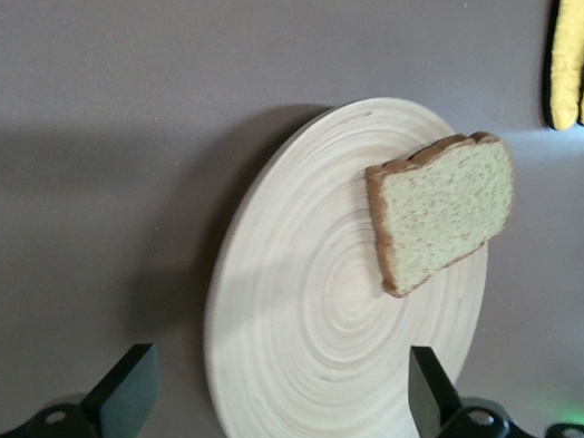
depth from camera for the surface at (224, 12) 267 millimetres.
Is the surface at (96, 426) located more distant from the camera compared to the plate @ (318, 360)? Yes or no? No.
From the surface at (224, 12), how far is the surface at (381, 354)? 302 millimetres.
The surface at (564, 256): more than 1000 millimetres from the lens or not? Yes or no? No.
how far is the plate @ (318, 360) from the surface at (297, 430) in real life 52 millimetres.
